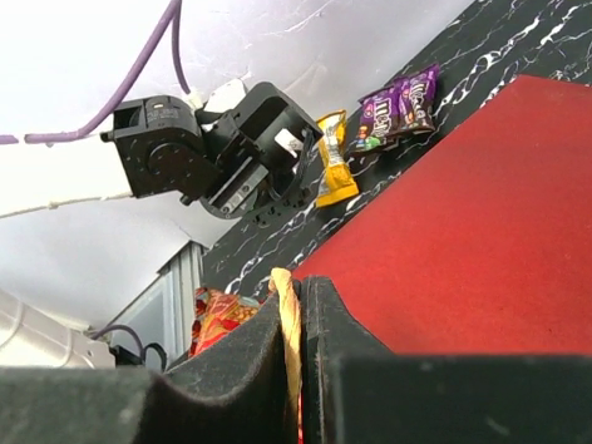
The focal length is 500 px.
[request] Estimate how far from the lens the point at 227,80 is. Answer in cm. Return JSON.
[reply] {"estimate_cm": 67.4}
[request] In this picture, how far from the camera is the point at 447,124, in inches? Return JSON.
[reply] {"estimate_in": 22.1}
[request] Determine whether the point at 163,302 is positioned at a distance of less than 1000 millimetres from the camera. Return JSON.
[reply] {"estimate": true}
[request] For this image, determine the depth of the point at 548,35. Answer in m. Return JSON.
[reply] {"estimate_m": 0.516}
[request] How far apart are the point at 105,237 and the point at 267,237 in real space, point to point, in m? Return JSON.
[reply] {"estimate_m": 0.283}
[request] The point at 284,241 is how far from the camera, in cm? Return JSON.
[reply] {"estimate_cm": 67.9}
